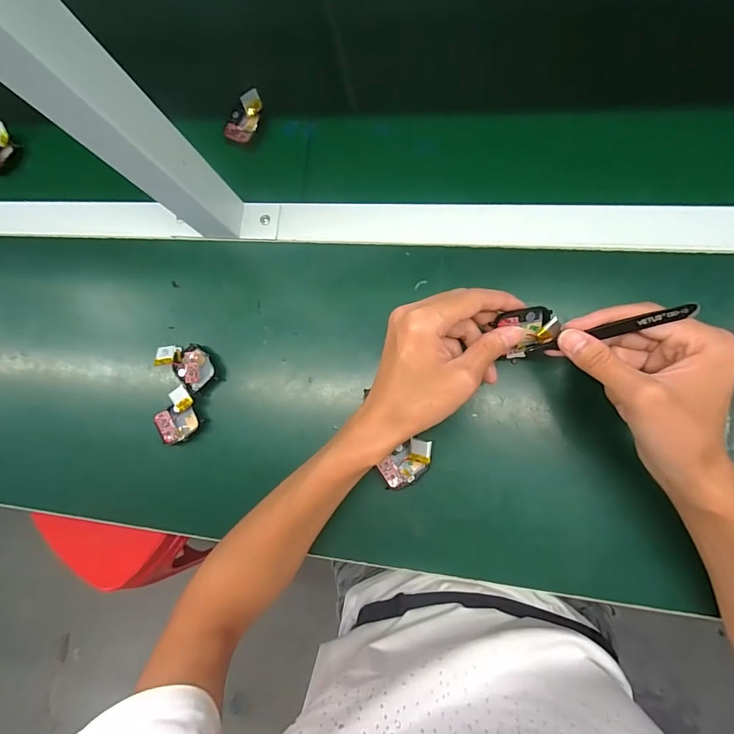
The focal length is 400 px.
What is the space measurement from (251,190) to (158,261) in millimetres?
124

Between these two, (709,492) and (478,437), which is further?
(478,437)

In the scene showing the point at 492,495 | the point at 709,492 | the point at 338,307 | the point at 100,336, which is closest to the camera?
the point at 709,492

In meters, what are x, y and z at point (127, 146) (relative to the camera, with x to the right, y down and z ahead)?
(-0.161, -0.148, 0.268)

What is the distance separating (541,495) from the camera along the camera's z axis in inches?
13.74

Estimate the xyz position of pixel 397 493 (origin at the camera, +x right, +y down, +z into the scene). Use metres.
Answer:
(0.027, 0.115, 0.364)

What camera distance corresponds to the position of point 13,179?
48.9 cm

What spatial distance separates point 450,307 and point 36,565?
5.458 feet

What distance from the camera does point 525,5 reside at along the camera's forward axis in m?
0.857

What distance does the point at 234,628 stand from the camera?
1.079ft

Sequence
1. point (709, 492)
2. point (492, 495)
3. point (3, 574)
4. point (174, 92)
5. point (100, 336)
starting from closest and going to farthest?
1. point (709, 492)
2. point (492, 495)
3. point (100, 336)
4. point (174, 92)
5. point (3, 574)

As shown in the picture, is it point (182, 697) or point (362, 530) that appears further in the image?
point (362, 530)

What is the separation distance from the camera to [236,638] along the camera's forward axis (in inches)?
13.14

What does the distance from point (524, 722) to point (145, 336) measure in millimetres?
468

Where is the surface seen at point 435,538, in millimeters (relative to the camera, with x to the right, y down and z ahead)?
(61, 152, 356)

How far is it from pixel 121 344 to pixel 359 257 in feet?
0.887

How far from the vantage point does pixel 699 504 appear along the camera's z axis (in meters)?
0.262

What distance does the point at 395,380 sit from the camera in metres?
0.282

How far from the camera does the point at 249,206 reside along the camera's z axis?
1.347 ft

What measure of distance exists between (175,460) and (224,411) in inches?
2.68

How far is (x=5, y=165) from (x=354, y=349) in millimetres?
478

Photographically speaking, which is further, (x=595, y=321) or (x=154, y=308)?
(x=154, y=308)

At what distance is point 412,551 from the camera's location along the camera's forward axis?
0.358 m
